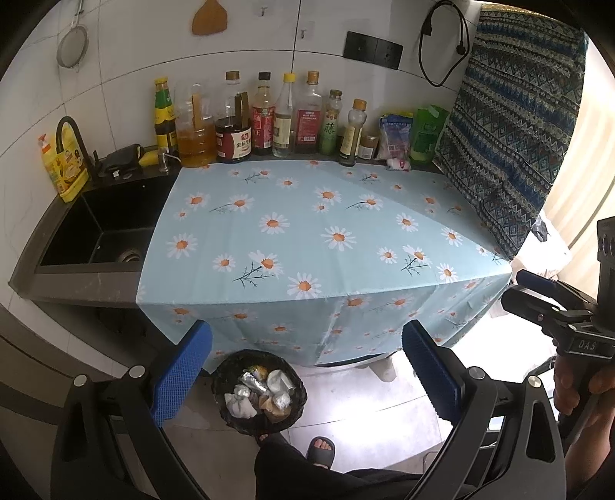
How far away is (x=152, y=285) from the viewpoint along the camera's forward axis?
347 mm

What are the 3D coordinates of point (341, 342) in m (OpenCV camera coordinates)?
(0.086, 0.221, 0.583)

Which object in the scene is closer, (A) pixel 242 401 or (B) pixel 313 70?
(B) pixel 313 70

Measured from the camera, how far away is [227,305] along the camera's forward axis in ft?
1.18

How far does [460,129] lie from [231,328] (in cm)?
90.7

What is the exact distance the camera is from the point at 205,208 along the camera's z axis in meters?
0.48

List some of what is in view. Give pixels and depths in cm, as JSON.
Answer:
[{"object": "counter", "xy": [327, 231], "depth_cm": 47.1}, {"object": "bin", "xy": [231, 417], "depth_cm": 49.4}]

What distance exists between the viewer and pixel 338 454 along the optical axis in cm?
84.1

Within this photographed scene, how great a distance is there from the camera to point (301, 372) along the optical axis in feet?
3.60

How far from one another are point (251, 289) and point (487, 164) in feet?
2.32

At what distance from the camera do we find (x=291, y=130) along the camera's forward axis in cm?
59.4

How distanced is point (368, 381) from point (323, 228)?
0.98m

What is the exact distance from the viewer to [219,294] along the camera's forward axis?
0.36m

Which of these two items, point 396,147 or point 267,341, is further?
point 396,147

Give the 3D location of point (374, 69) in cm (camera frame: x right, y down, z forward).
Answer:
(19.0, -54.5, 51.1)

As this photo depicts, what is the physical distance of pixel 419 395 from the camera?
104.3 centimetres

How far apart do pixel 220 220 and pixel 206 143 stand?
0.881 ft

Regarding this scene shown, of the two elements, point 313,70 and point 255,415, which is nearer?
point 313,70
